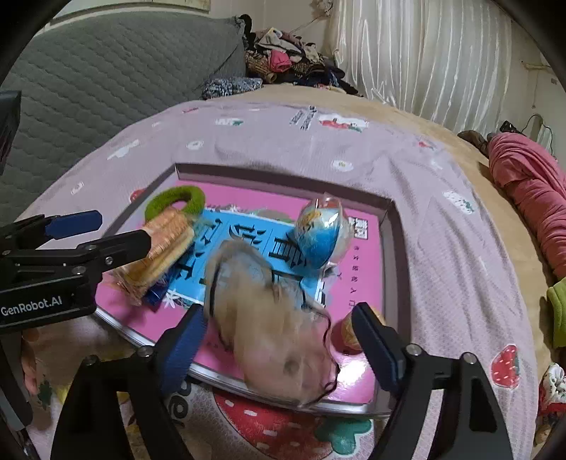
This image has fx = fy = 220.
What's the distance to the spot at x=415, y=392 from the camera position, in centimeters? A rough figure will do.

5 centimeters

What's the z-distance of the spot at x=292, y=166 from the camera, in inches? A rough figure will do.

12 inches

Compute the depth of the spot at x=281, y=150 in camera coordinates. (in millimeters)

344 millimeters

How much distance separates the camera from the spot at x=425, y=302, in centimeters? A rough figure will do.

17 centimeters

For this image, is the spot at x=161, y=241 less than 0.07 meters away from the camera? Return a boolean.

false

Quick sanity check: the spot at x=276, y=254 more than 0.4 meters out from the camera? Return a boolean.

false

